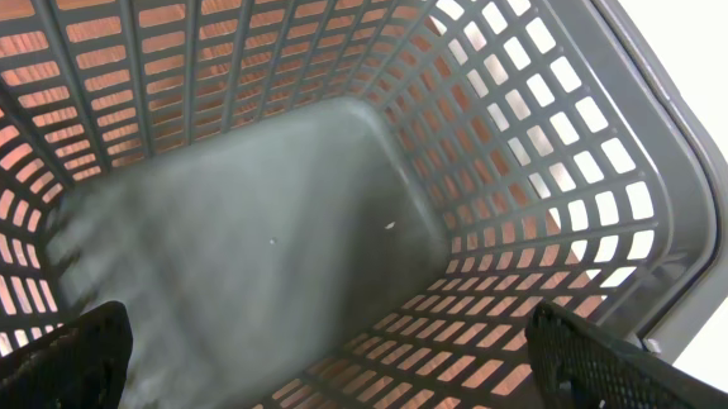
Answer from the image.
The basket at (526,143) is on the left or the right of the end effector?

Right!

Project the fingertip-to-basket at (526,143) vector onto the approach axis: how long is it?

About 25.3cm.

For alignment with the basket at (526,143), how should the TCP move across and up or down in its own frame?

16.8cm to the right; 5.0cm down.

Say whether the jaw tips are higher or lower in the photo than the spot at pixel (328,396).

Higher.

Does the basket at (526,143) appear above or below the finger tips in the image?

Above.

